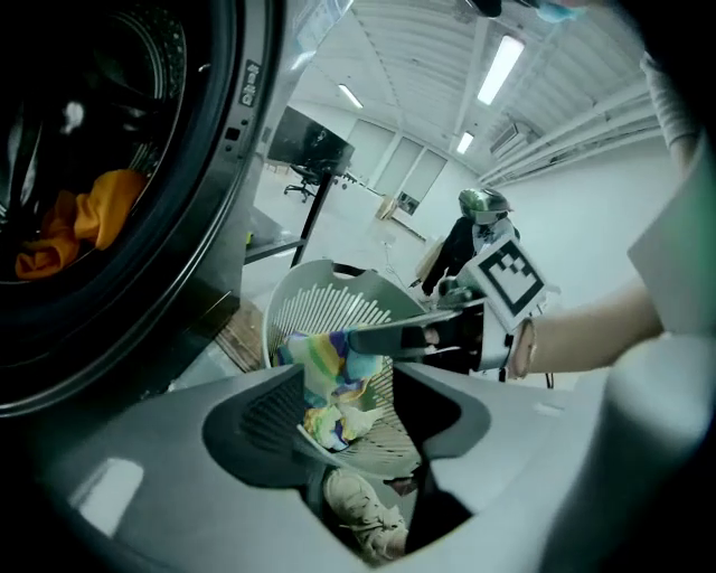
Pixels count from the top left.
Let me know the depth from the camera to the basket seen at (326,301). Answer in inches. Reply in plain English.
Looking through the camera, the basket seen at (326,301) is about 15.5 in away.
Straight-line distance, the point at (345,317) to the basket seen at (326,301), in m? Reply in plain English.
The estimated distance from the basket seen at (326,301) to the point at (345,317) is 0.066 m.
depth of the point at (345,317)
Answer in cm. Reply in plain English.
In this image, the depth of the point at (345,317) is roughly 41.8 cm.
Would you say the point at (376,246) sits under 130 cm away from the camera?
No.
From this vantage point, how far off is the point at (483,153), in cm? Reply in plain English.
The point at (483,153) lies at roughly 275.5 cm from the camera.
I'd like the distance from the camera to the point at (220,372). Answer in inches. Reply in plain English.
In this image, the depth of the point at (220,372) is roughly 12.8 in.
